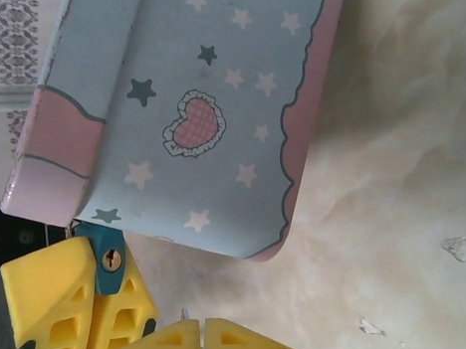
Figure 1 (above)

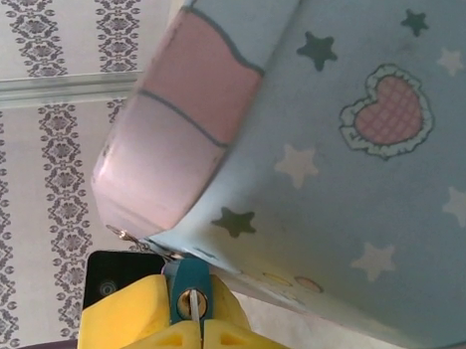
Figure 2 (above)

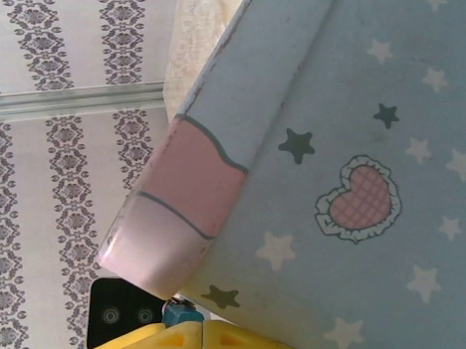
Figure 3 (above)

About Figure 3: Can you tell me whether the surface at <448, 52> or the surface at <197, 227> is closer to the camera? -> the surface at <197, 227>
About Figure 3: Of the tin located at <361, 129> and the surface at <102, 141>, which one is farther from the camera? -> the surface at <102, 141>
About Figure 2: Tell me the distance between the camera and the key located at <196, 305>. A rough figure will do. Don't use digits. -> one hundred one millimetres
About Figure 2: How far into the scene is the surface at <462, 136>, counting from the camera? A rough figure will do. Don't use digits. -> seventy-eight millimetres
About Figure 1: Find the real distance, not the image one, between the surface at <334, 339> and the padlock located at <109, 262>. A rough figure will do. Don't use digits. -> one hundred one millimetres
